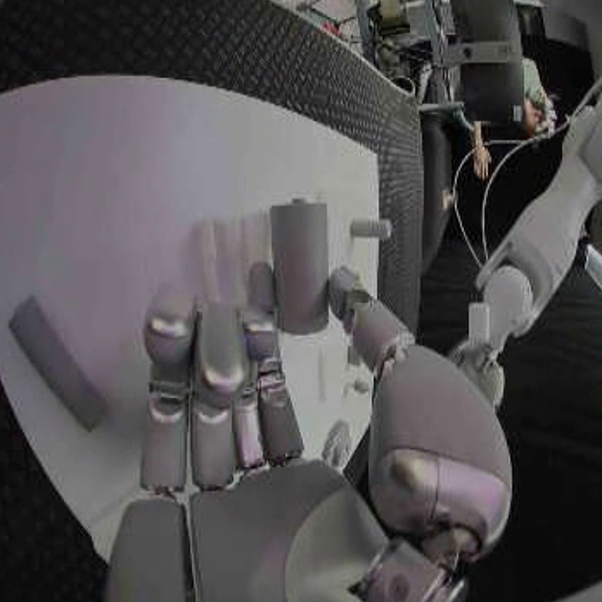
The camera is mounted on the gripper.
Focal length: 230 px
Depth reading at point (381, 286)?
That's 14.4 inches.
hey which is further back, point (172, 125) or point (244, 135)
Point (244, 135) is deeper.
Looking at this photo, what's the depth of point (334, 331)?
The depth is 9.7 inches.
How long would a straight line from point (172, 125) to point (255, 220) be?
Just about 2.8 inches.
Let me know the depth of point (255, 220).
Close to 5.9 inches.
Tell me the distance from the viewpoint to point (334, 111).
Roughly 8.4 inches.
What's the depth to point (251, 90)?
I'd estimate 5.3 inches.
